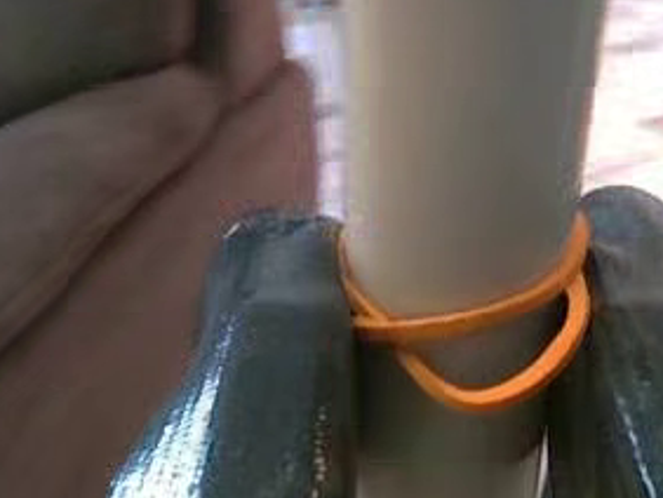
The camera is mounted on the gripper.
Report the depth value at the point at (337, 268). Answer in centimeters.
8.1 centimeters
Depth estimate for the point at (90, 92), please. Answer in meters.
0.987 meters
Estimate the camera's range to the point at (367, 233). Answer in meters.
0.076 meters
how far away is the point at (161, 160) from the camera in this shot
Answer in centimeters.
95.5 centimeters
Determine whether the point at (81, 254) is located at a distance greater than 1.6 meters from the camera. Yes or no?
no
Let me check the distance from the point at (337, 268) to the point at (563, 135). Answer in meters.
0.022 meters
